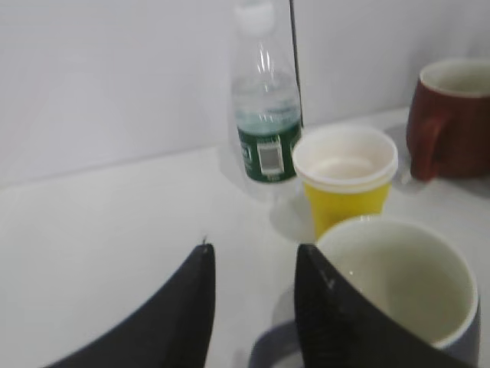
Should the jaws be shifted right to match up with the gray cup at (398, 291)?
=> yep
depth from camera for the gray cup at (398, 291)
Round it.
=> 23 cm
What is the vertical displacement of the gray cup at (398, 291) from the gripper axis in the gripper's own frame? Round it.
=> 7 cm down
